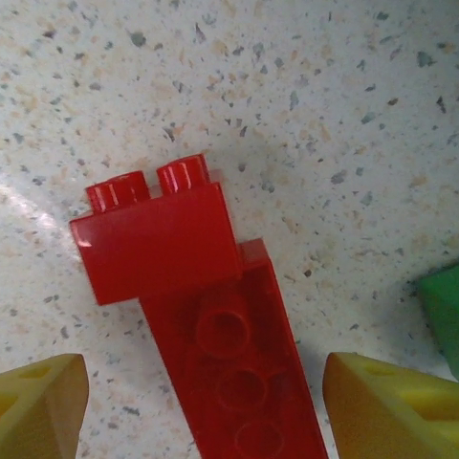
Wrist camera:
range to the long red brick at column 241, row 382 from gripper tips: 9 millimeters
